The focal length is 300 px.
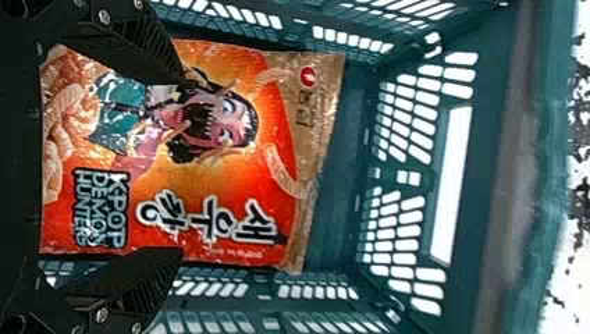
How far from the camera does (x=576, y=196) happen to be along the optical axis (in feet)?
4.344

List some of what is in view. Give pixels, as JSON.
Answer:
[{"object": "orange-red snack bag", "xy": [230, 173]}]
